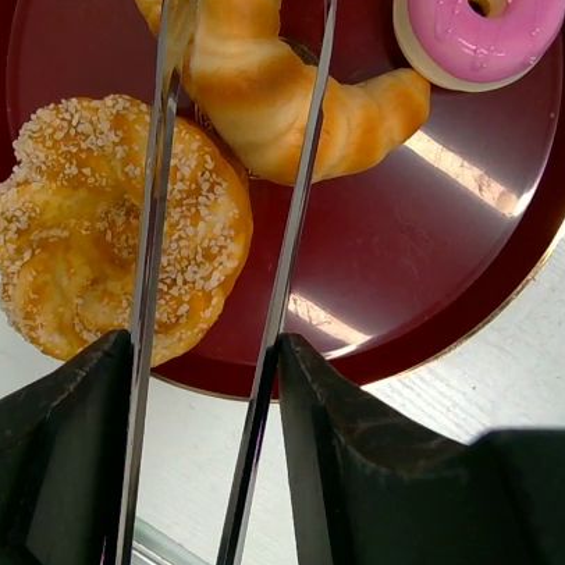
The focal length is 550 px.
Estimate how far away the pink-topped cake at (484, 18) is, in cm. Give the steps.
Real span ≈ 6.6 cm
Edges: (394, 18), (564, 18)
Apparent span = 564 - 394 = 170 px
Distance from the camera = focal length * real span / apparent span = 550 * 6.6 / 170 = 21.4 cm
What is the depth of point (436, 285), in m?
0.284
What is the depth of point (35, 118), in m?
0.221
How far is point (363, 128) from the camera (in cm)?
23.2
